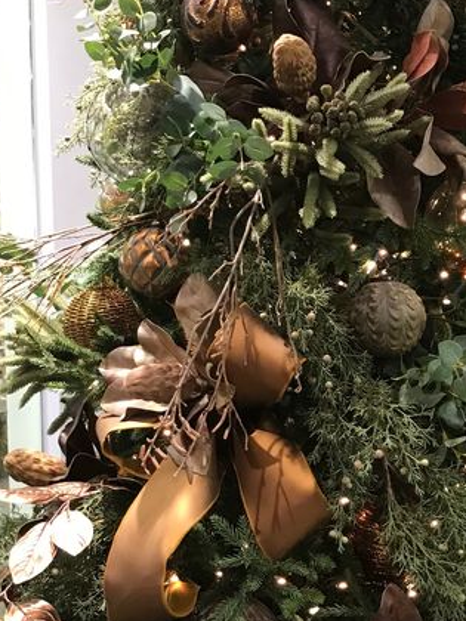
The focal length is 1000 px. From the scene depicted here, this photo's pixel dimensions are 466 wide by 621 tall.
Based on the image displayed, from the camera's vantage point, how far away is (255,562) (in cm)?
79

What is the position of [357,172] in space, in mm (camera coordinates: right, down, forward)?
(102, -112, 817)

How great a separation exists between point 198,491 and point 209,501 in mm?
11

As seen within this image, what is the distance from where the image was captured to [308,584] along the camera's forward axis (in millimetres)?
823

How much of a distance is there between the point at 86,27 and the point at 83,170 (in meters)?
1.04

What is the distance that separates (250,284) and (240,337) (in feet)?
0.19

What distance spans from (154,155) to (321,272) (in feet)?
0.54

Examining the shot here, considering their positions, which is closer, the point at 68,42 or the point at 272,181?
the point at 272,181

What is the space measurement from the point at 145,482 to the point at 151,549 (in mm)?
88

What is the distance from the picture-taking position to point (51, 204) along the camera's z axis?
1956 millimetres

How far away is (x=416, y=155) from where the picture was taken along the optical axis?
808 mm

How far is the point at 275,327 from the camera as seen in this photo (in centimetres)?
80

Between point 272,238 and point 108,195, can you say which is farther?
point 108,195

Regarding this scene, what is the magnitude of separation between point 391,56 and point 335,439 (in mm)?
352

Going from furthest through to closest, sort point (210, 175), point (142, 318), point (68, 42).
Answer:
point (68, 42), point (142, 318), point (210, 175)

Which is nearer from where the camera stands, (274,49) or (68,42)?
(274,49)

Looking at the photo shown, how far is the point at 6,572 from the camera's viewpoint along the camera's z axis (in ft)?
2.85

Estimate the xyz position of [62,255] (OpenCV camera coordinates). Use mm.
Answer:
(-151, -49, 919)

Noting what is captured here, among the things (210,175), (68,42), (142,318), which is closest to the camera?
(210,175)

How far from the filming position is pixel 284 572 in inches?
32.0

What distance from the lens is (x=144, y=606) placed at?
29.1 inches

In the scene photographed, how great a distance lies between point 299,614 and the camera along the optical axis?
0.81 m

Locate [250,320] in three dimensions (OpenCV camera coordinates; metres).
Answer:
(0.01, 0.01, 0.78)
